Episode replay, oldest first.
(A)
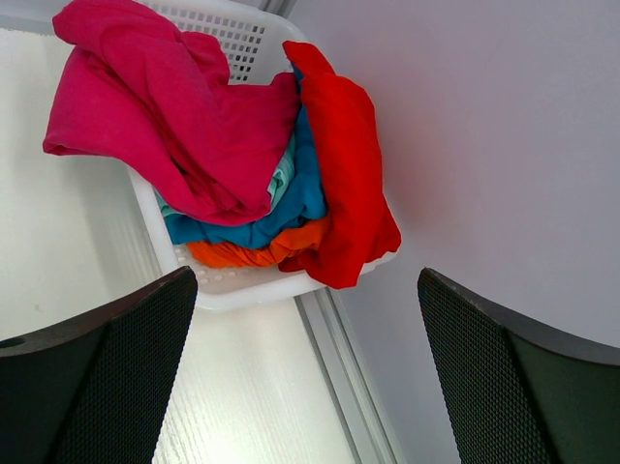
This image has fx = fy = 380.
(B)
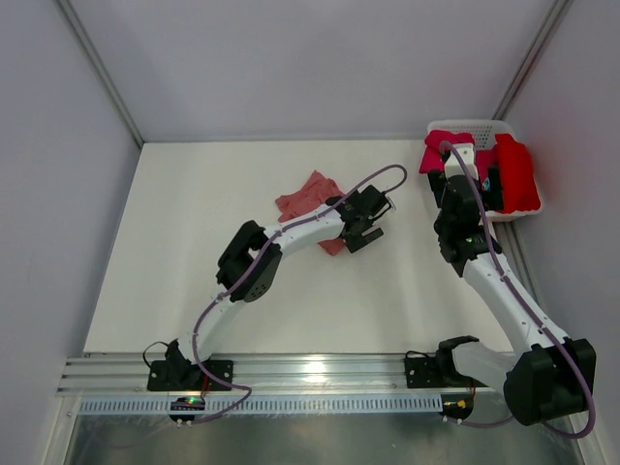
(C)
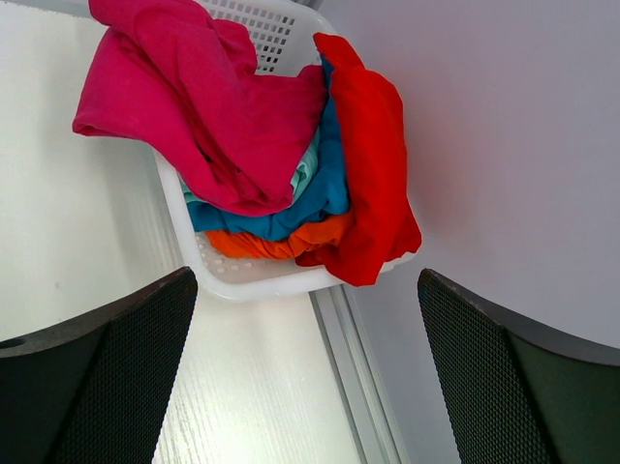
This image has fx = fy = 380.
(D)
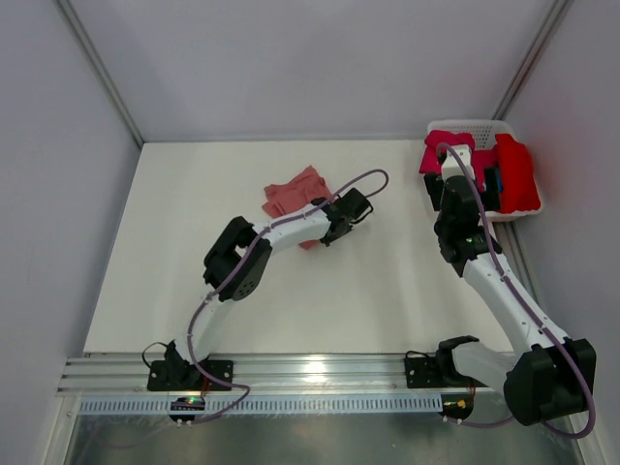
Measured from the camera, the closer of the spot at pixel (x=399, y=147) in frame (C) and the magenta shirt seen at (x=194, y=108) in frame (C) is the magenta shirt seen at (x=194, y=108) in frame (C).
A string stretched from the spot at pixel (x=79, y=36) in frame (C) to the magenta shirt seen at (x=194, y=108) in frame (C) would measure 0.233 m.
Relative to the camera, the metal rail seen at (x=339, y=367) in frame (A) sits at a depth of 0.439 m.
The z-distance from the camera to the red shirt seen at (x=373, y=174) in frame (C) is 0.311 m.
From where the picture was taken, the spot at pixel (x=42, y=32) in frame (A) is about 0.419 m away.
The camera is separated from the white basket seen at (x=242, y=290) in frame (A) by 0.296 m.
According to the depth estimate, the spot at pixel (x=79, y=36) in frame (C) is 0.409 m from the camera.
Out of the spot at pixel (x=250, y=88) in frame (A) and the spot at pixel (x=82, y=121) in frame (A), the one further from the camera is the spot at pixel (x=250, y=88) in frame (A).
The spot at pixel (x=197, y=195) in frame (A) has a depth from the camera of 0.319 m.
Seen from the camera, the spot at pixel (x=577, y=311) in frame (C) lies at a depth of 0.306 m.
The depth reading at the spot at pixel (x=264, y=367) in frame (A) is 0.385 m.
